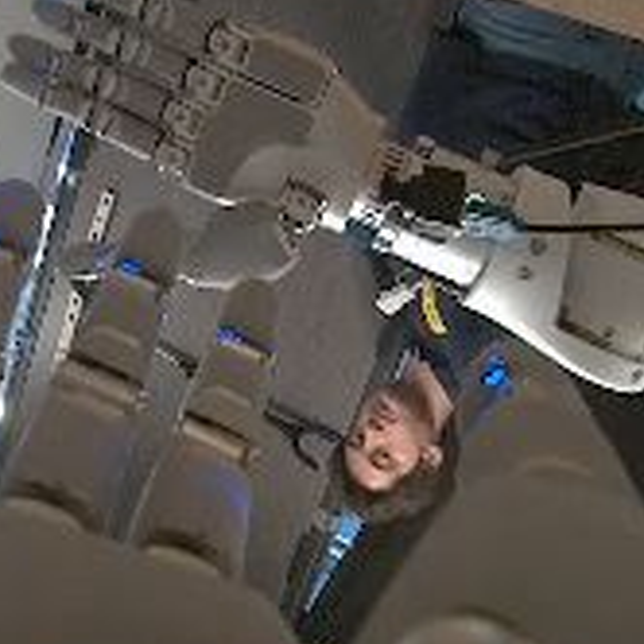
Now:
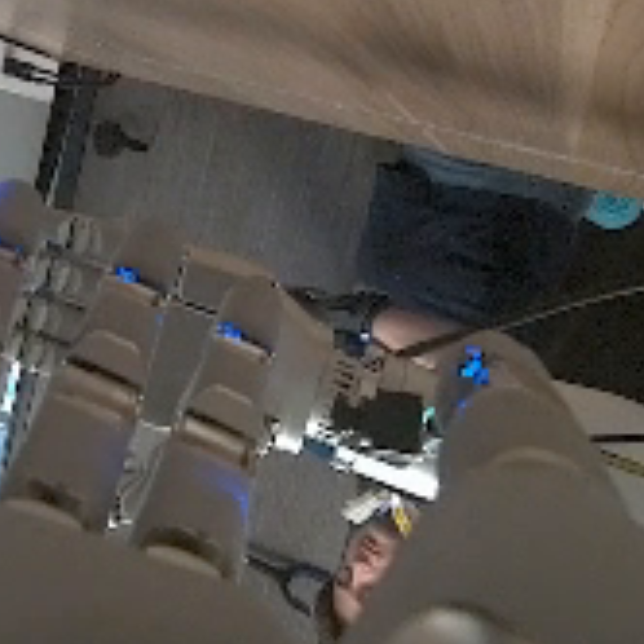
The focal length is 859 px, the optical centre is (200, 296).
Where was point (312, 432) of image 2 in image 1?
[356, 212]
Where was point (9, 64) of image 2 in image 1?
out of view
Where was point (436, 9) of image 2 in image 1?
out of view
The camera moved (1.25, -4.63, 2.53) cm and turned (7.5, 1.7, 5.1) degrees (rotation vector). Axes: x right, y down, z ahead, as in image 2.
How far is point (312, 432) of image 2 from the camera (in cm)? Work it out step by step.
Same point in image 1: (356, 212)
Lens distortion: small, but non-square pixels can throw off triangulation
Depth by eye ≈ 38.2 cm
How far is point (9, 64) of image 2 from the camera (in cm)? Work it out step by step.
Same point in image 1: out of view, so can't triangulate
Depth by eye ≈ 83.0 cm
